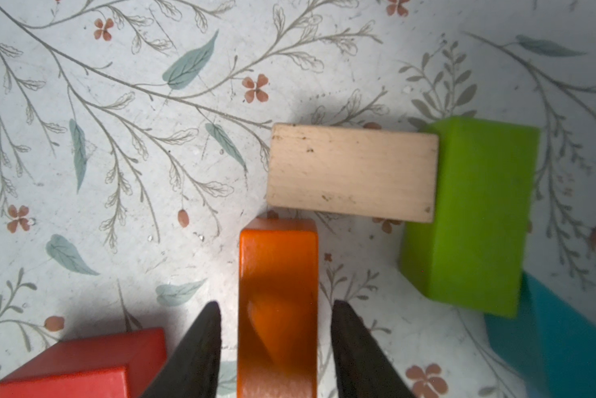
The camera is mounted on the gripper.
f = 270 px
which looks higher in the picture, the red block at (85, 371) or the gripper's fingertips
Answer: the gripper's fingertips
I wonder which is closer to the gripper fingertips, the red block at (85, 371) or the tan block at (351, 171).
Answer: tan block
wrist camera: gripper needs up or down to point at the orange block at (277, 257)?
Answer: up
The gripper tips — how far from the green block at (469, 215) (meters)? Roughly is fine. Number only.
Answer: 0.07
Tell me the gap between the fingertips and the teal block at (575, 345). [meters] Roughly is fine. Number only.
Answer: 0.10
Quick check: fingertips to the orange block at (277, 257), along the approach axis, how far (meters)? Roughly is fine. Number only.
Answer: 0.01
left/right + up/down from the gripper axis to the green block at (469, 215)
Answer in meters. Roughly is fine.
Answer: right 0.06 / up 0.03
